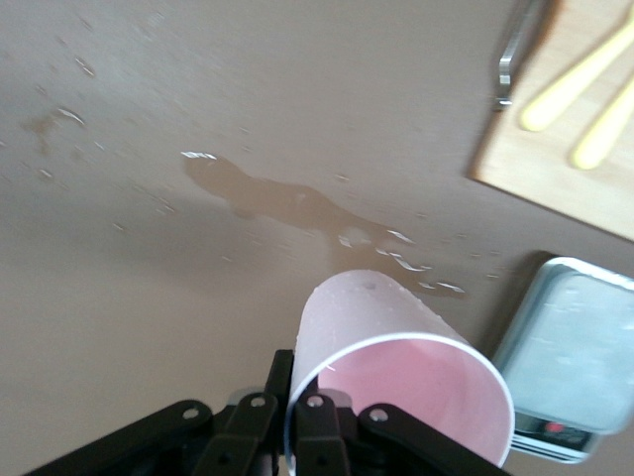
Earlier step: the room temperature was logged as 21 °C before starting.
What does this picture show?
A black gripper holds a pink cup over a grey surface with spilled liquid, near a wooden board with two pale yellow handles on it and a flat device with a silvery top.
what is distance of the cup at (396, 363) to the camera
Measure in inches. Round it.
About 8in.
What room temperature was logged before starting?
The room temperature was logged as 21 °C.
Out of the spot at (210, 434) and the spot at (465, 78), which one is the farther away?
The spot at (465, 78).
Compute the depth of the spot at (47, 436) in camera coordinates. Measure in inches. Round it.
About 15in.
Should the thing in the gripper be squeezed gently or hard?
Gently
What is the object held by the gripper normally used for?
Holding drinks
